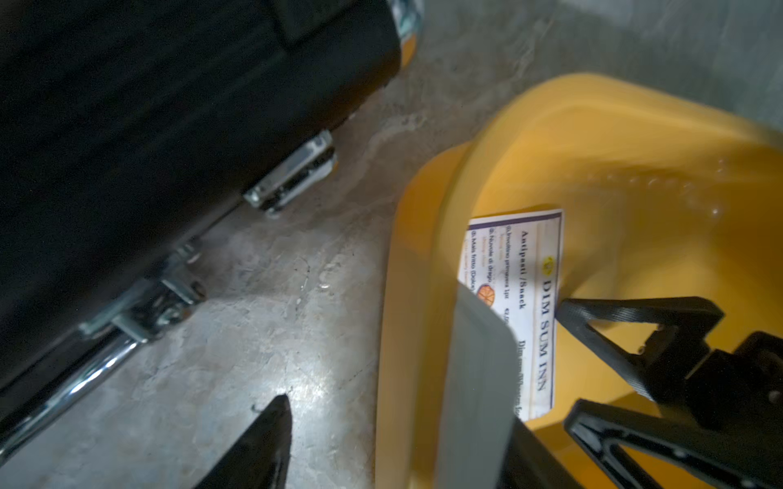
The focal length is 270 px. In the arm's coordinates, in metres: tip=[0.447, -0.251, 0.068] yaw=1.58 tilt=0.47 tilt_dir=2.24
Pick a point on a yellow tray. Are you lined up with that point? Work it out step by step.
Yellow tray: at (651, 243)
Going straight down, the gripper lands at: (348, 334)
Gap right in the image ≈ 0.242 m
Gap up in the image ≈ 0.030 m
Image right, in the arm's axes = (cos(yaw), sin(yaw)) = (cos(1.58), sin(1.58)) = (-0.009, 1.000)
Image up, in the arm's axes = (-sin(yaw), cos(yaw)) = (-1.000, -0.009)
Move = gap right * image right + gap up * image up = 0.242 * (-0.009, 1.000) + 0.030 * (-1.000, -0.009) = (-0.032, 0.242) m
Target = tip + move = (0.447, -0.251) + (-0.032, 0.242) = (0.415, -0.009) m
Distance to move = sqrt((-0.032)^2 + 0.242^2) = 0.244 m
Lined up (within 0.02 m)? 0.244 >= 0.02, so no
